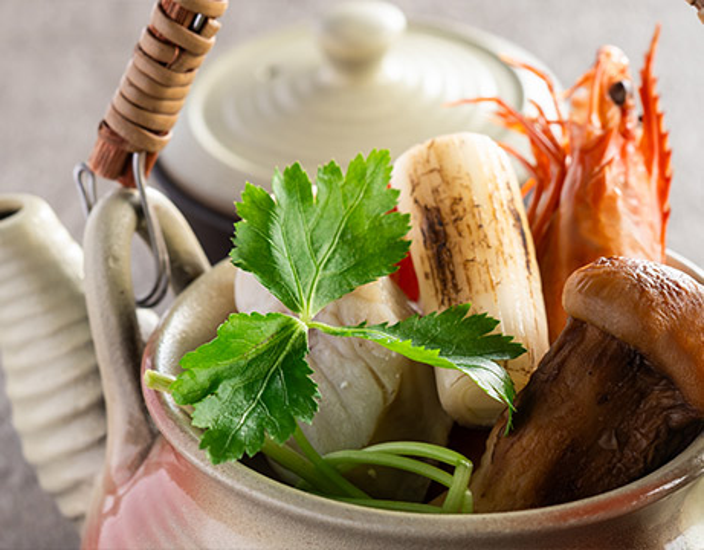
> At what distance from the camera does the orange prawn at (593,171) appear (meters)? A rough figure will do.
0.26 meters.
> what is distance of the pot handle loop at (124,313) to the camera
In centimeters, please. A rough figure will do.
I'd estimate 24 centimeters.
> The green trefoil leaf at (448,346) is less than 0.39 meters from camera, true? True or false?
true
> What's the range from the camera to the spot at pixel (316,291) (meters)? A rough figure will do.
It's about 0.21 meters away.
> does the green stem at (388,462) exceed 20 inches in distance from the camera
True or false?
false
